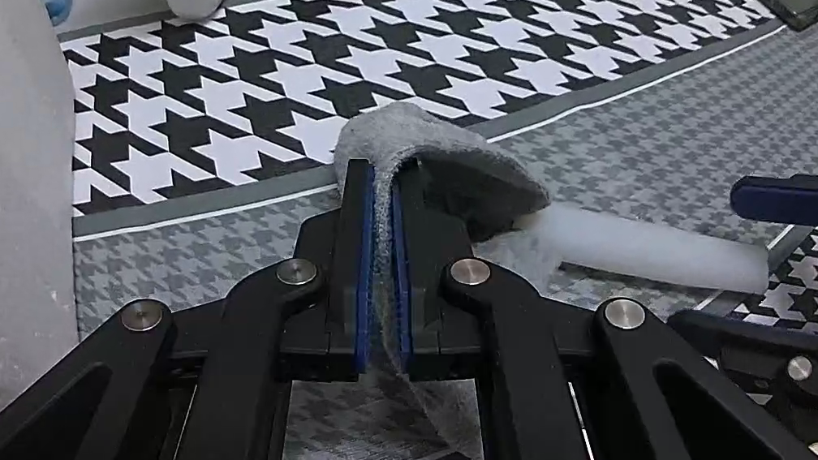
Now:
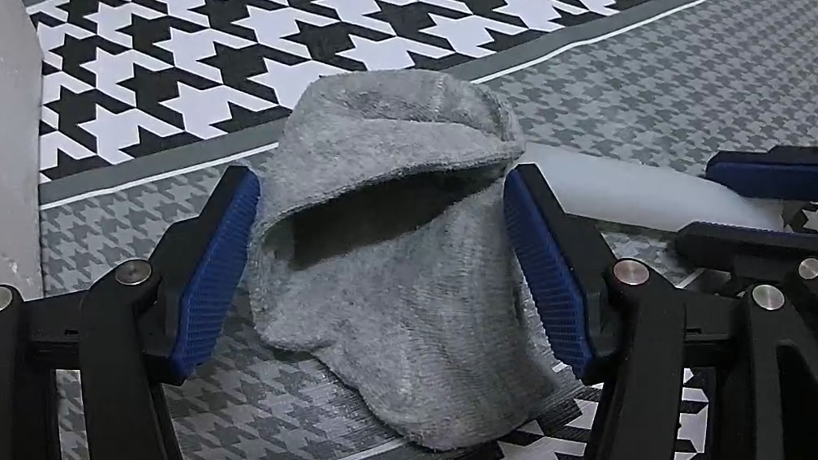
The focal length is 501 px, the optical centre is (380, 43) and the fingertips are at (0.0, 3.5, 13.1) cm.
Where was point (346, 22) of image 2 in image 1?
[368, 81]
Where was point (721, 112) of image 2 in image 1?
[714, 170]
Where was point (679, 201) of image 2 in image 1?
[671, 253]
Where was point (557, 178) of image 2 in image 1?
[562, 230]
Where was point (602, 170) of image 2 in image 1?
[602, 224]
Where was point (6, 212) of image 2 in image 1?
[48, 243]
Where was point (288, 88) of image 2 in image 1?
[316, 141]
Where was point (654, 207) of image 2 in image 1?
[647, 258]
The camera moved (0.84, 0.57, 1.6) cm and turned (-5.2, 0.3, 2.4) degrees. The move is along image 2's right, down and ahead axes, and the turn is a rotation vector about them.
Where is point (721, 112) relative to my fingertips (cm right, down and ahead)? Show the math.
Same point in image 1: (714, 170)
Lens distortion: too large to triangulate
Depth by eye: about 17.5 cm
Right of the camera: about 14.5 cm
Down from the camera: about 2.9 cm
Offset = (right, down, depth) - fingertips = (14.5, 2.9, 17.5) - (0.0, 3.5, 13.1) = (14.5, -0.6, 4.4) cm
Between the fingers? no
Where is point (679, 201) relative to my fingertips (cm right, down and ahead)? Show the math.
Same point in image 1: (671, 253)
Lens distortion: too large to triangulate
Depth by eye: about 13.5 cm
Right of the camera: about 9.7 cm
Down from the camera: about 5.1 cm
Offset = (right, down, depth) - fingertips = (9.7, 5.1, 13.5) - (0.0, 3.5, 13.1) = (9.7, 1.6, 0.4) cm
Between the fingers? no
